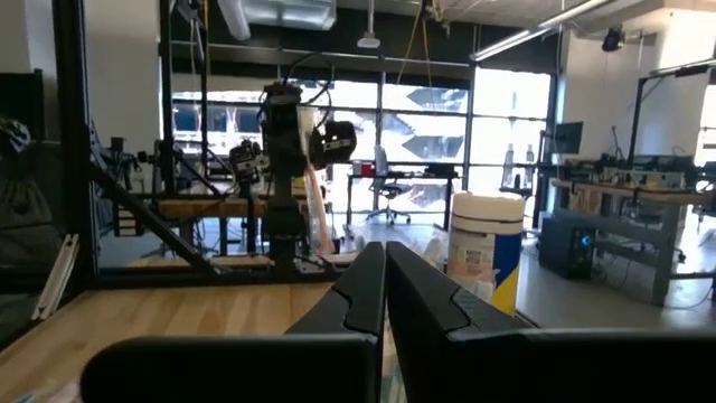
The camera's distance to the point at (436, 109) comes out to 4.8 m.
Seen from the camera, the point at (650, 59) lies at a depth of 4.2 m.
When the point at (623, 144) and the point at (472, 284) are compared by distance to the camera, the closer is the point at (472, 284).
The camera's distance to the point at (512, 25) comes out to 4.7 m.
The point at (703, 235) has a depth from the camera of 3.2 m.
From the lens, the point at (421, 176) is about 4.6 m away.
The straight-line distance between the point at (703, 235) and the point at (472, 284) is 3.9 m.
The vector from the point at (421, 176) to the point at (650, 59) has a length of 3.0 m.
